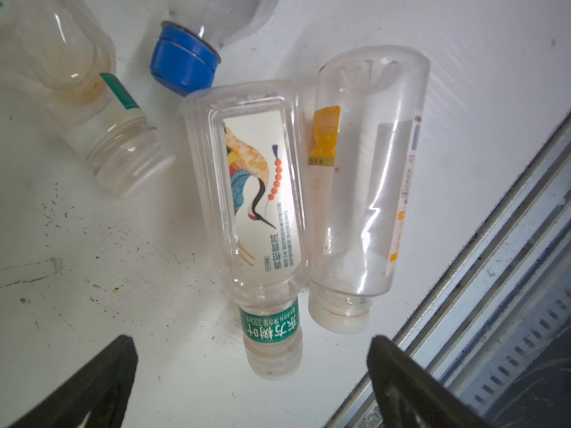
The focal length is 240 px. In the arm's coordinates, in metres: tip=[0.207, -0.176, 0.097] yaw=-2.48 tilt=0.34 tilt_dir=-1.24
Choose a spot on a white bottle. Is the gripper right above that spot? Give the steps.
White bottle: pixel (371, 85)
Where the gripper would land: (246, 304)
Error right in the image ≈ 0.063 m
Error up in the image ≈ 0.104 m
Image right, in the arm's axes = (cos(yaw), sin(yaw)) = (cos(-2.48), sin(-2.48)) = (-0.789, -0.614)
Image up, in the arm's axes = (-sin(yaw), cos(yaw)) = (0.614, -0.789)
Move = error right × image right + error up × image up = 0.063 × (-0.789, -0.614) + 0.104 × (0.614, -0.789) = (0.014, -0.121) m
Goal = tip + move = (0.207, -0.176) + (0.014, -0.121) = (0.221, -0.297) m
Length of the move = √(0.014² + (-0.121)²) = 0.122 m
Lined up (within 0.02 m)? 0.122 ≥ 0.02, so no
